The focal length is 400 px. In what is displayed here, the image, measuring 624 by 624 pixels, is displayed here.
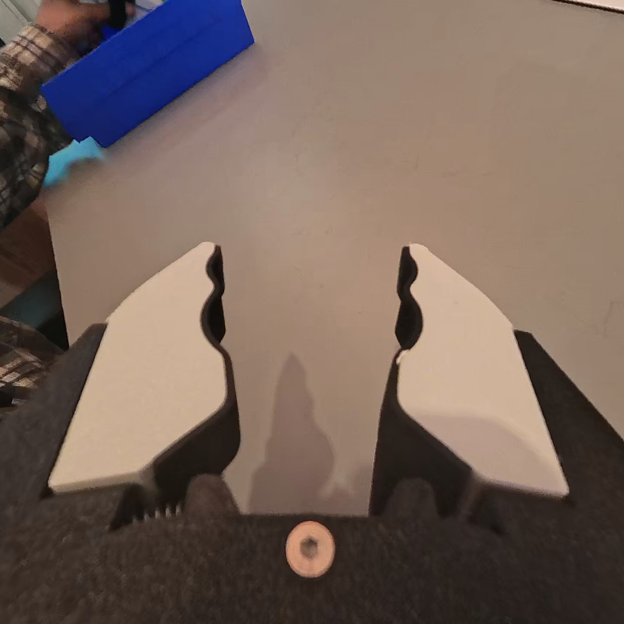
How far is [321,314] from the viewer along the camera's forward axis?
283 mm

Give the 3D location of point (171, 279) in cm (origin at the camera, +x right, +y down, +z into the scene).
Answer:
(-3.8, -0.9, 10.5)

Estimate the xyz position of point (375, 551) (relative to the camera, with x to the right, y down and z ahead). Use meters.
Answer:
(0.008, 0.029, 0.052)

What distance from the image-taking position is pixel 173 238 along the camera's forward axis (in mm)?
385

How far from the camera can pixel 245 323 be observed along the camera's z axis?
0.996 ft

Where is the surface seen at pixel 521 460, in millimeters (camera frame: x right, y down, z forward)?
(34, 23, 67)

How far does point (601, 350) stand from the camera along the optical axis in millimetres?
211

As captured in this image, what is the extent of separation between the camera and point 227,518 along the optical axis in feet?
0.180

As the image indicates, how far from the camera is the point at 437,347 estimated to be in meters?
0.086

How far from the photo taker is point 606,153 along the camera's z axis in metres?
0.262

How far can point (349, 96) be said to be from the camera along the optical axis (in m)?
0.397

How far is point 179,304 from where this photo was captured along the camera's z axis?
0.096 metres
